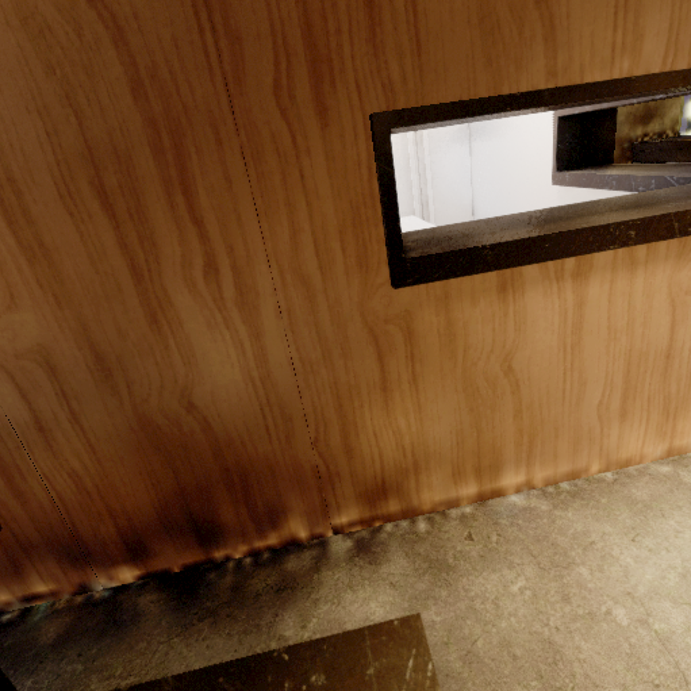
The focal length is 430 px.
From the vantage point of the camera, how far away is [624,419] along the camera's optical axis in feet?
6.19

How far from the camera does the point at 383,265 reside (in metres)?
1.51

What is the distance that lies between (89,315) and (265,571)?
123 cm

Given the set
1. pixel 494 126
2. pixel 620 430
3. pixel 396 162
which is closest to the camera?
pixel 620 430

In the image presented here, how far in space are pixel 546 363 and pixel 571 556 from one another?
76 cm

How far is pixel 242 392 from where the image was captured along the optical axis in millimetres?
1650

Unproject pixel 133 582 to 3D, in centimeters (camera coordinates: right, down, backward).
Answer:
(-91, 102, -195)

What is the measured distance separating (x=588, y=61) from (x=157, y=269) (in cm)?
154

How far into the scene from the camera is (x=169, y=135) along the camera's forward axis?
130 cm

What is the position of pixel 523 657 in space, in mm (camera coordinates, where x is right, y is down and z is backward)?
(578, 1005, -1368)

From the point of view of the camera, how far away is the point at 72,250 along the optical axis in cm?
140

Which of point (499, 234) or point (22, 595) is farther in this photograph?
point (22, 595)

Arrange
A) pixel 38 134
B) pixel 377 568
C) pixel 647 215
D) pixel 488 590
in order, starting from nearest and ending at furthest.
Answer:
1. pixel 38 134
2. pixel 647 215
3. pixel 488 590
4. pixel 377 568

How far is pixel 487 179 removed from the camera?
4.75 metres

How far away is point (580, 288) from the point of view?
5.30 feet

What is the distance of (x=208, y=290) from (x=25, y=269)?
54cm

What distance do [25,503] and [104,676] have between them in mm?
690

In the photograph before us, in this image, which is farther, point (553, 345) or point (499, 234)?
point (553, 345)

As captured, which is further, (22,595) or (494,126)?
(494,126)

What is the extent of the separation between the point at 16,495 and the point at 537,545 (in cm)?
203

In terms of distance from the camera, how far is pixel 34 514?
1.76 metres

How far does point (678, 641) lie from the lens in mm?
1316

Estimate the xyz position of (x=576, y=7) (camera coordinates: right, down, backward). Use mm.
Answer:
(705, -1028, -1257)
